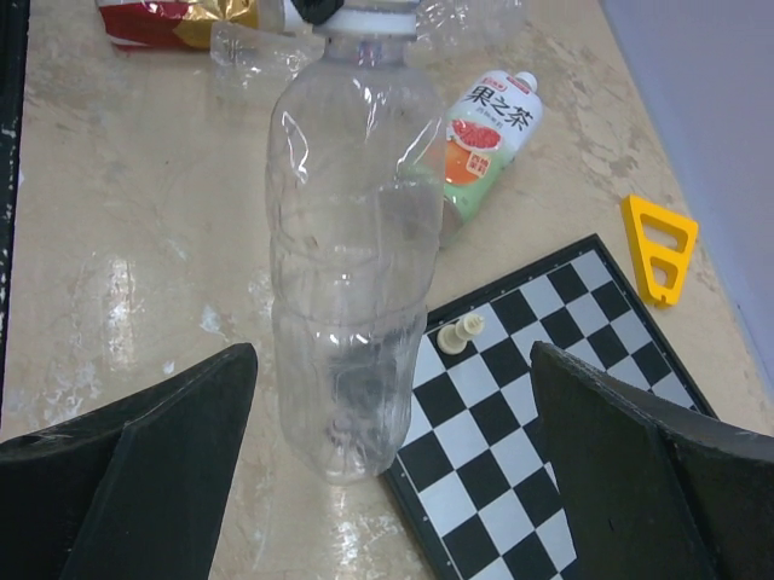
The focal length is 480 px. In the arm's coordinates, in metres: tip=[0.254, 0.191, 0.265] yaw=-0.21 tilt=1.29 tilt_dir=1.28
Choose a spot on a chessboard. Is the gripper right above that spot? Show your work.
Chessboard: pixel (472, 480)
Spot straight below the gripper: (359, 388)
Offset right in the picture ≈ 0.128 m
Offset up in the picture ≈ -0.029 m
Picture right, in the arm's axes = (cos(yaw), sin(yaw)) = (cos(-0.21), sin(-0.21)) = (0.978, -0.208)
Picture up, in the arm's axes = (-sin(yaw), cos(yaw)) = (0.208, 0.978)
Move = offset right × picture right + offset up × picture up = 0.128 × (0.978, -0.208) + (-0.029) × (0.208, 0.978) = (0.119, -0.055) m
Goal = tip + move = (0.254, 0.191) + (0.119, -0.055) = (0.373, 0.136) m
Length of the move = √(0.119² + (-0.055)²) = 0.131 m
Lined up (within 0.02 m)? 0.131 ≥ 0.02, so no
